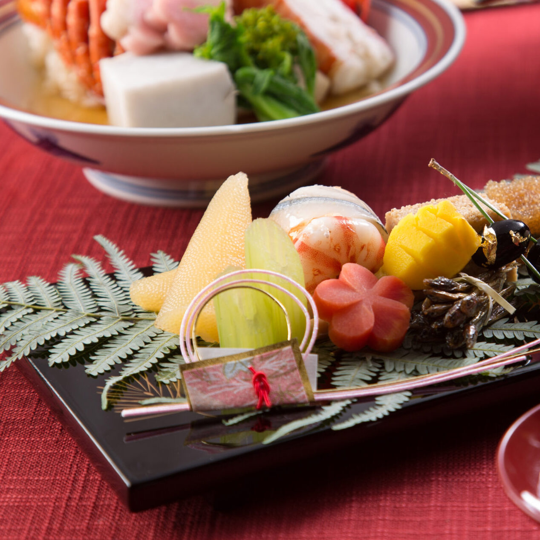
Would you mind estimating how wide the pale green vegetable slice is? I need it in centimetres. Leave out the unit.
2.3
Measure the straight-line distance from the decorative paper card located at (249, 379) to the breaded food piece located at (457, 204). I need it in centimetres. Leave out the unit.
9.3
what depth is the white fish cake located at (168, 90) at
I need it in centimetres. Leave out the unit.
45.1
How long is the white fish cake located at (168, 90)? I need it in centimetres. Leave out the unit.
4.9
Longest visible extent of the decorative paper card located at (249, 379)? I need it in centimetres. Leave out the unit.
3.1
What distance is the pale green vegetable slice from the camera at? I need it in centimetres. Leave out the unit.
32.9
